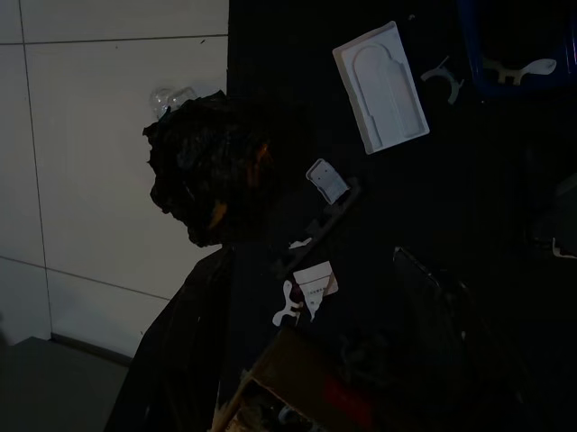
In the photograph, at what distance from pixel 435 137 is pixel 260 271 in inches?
16.35

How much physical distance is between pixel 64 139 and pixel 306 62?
0.652m

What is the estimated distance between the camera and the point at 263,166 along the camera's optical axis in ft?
2.129

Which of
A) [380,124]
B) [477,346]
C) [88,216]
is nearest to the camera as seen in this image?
[477,346]

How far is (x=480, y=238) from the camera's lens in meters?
0.591

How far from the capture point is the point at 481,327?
0.076 m

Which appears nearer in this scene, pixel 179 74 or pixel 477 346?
pixel 477 346

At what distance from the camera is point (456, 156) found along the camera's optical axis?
58.2 cm

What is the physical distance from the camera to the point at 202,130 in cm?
67.2

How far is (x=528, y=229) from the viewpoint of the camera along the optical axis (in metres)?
0.565

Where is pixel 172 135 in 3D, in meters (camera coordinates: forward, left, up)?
(0.683, 0.224, 0.150)

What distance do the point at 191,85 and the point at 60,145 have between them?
1.365ft

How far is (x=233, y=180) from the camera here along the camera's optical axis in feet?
2.117

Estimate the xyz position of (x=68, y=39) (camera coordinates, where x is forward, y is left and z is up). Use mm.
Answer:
(845, 519, 410)

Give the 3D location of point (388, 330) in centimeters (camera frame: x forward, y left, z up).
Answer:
(67.5, -17.7, -21.3)

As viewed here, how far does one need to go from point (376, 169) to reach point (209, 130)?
1.006ft

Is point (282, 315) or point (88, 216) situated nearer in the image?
point (282, 315)

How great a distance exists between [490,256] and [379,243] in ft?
0.585

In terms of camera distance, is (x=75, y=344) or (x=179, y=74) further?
(x=75, y=344)

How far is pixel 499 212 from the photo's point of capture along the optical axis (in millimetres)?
575

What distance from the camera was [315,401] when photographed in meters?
0.593

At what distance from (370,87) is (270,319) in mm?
489

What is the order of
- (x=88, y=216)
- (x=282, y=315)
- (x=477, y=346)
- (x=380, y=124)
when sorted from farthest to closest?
(x=88, y=216)
(x=282, y=315)
(x=380, y=124)
(x=477, y=346)
